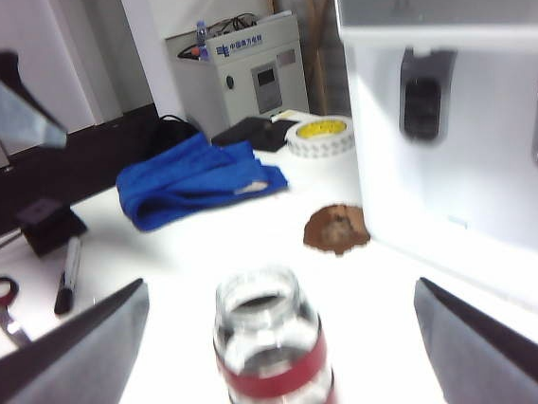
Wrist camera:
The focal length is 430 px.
1. To reach where the marker at pixel (x=63, y=303) sits, must the bottle at pixel (x=270, y=344) move closer to the camera or farther from the camera?
Farther
2. In the frame, is the marker at pixel (x=63, y=303) to the right or to the left of the bottle at pixel (x=270, y=344)?
Left
3. In this image, which way should the gripper move vertically to get farther from the bottle at pixel (x=270, y=344)? Answer up or down.
Up
